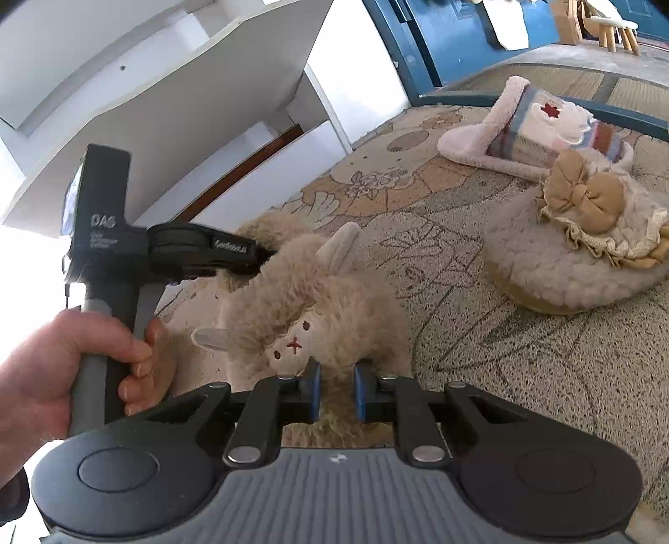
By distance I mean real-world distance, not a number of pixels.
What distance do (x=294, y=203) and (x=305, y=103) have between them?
0.216 m

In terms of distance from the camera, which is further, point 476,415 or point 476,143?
point 476,143

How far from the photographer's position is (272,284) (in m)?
0.142

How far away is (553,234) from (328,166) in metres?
0.454

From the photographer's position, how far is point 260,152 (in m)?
0.597

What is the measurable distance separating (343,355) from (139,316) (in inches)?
5.50

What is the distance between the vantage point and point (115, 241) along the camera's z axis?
139mm

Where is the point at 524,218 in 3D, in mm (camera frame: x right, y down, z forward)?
(146, -56, 209)

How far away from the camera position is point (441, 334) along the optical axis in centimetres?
23.3

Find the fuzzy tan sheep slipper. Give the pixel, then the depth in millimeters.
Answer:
(318, 310), 136 millimeters

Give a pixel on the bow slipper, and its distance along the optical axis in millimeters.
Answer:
(586,251), 163 millimeters

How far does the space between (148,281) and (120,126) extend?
20.6 cm

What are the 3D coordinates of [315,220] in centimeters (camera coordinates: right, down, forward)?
(-3.2, -10.1, 44.4)

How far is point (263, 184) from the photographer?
0.506m

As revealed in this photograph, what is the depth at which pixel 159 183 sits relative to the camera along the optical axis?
44.1 centimetres

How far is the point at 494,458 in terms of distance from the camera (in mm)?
51

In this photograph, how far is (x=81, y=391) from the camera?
133mm

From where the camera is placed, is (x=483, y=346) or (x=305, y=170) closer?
(x=483, y=346)

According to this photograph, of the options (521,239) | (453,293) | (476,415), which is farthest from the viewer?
(453,293)
